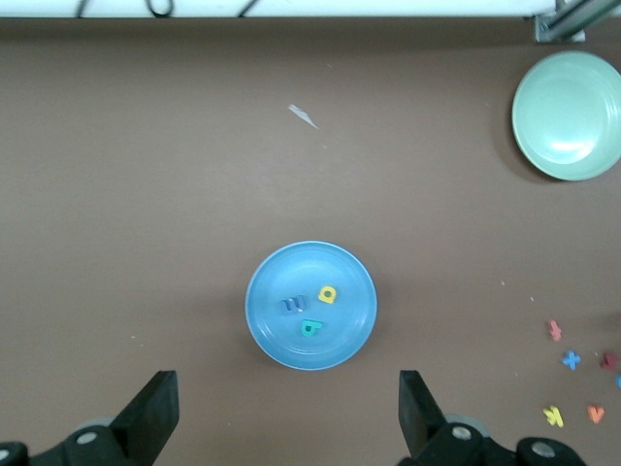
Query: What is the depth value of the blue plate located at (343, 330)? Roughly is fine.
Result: 59 cm.
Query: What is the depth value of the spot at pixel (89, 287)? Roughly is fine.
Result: 57 cm.
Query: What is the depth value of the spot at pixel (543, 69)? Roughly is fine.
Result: 58 cm.
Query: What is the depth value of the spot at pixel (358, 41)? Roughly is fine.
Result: 58 cm.
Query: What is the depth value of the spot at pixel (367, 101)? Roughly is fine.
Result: 59 cm.
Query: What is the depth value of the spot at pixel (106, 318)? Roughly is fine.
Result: 57 cm.
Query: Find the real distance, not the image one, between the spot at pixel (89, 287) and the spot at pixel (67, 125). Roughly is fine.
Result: 25 cm.
